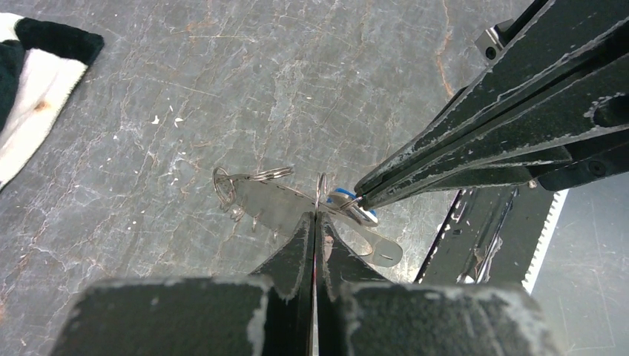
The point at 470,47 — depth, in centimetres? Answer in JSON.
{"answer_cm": 47.6}
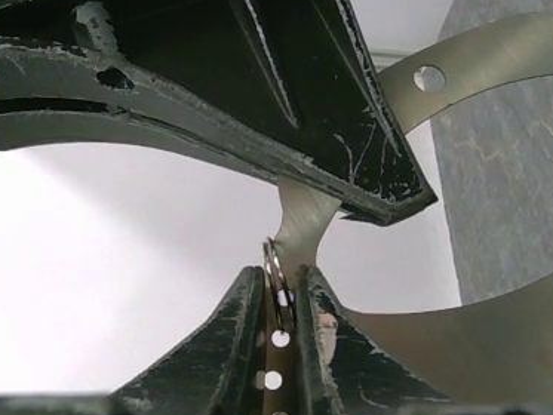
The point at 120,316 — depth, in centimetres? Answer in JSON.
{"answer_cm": 81.0}
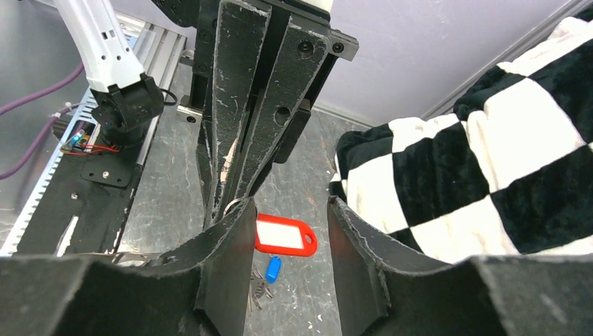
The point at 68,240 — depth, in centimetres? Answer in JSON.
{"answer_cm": 43.1}
